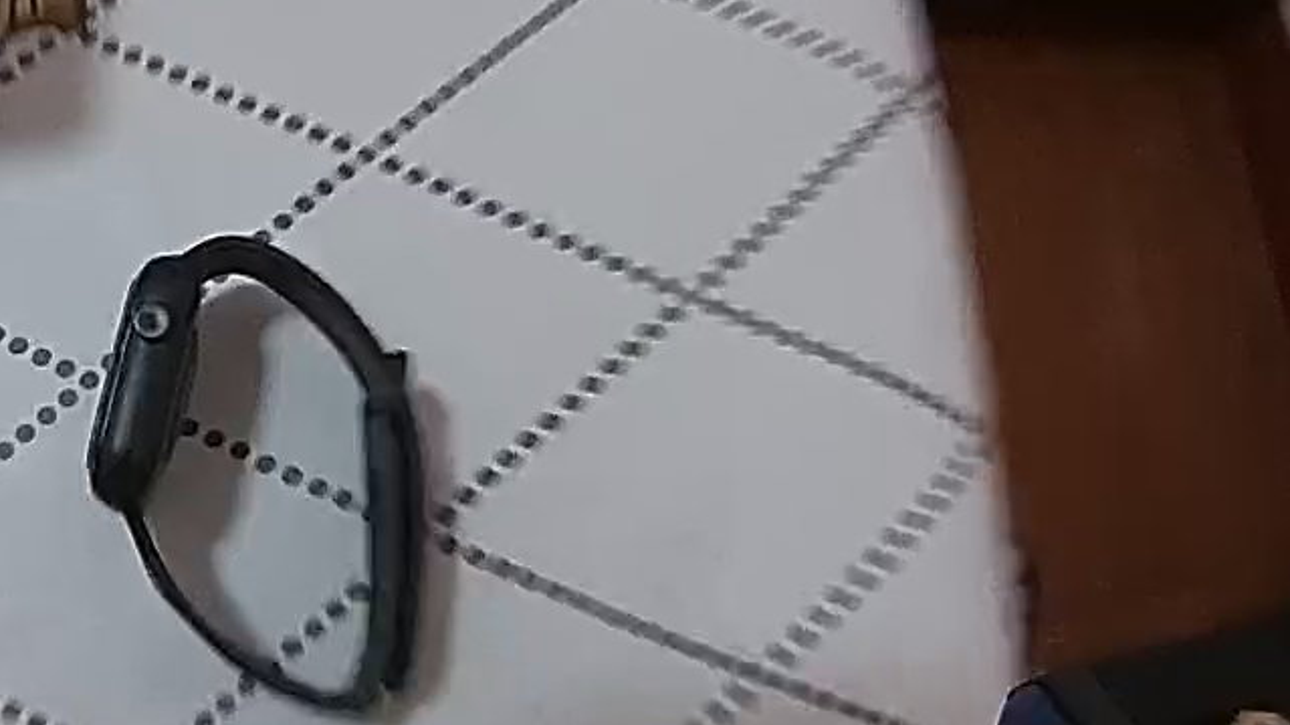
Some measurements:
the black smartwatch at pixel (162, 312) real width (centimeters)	5.2
